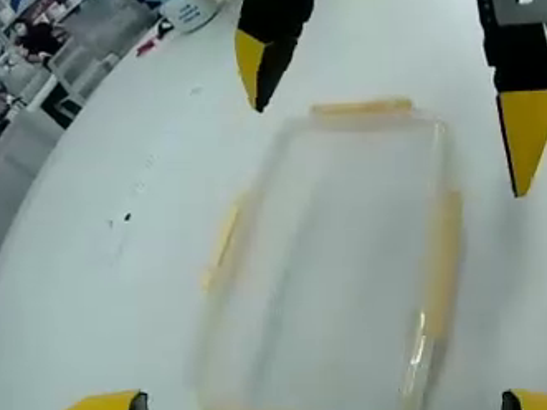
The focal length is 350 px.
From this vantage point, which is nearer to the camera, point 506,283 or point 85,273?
point 506,283

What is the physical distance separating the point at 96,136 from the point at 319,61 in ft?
1.585

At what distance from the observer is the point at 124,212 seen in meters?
0.398

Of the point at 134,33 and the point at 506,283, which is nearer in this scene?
the point at 506,283

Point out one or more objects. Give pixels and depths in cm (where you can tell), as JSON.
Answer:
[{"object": "yellow latches", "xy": [442, 266], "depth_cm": 18.6}, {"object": "clear plastic food container", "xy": [321, 280]}]

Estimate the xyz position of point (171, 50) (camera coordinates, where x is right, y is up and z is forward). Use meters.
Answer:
(-0.238, 0.341, 0.701)

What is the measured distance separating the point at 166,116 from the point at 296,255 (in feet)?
1.120

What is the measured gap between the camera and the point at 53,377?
320 millimetres

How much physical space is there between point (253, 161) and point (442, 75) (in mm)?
190

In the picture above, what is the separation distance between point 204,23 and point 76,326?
64.4 centimetres

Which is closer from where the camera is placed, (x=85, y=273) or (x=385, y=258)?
(x=385, y=258)

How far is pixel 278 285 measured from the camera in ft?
0.772

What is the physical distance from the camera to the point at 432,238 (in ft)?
0.652

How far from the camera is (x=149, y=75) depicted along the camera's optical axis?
0.668 meters

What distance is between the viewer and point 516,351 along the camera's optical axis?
13.8 cm

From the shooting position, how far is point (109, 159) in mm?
517

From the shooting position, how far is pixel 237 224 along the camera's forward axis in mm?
287

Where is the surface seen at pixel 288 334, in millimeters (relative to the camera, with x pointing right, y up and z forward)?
(8, -82, 211)
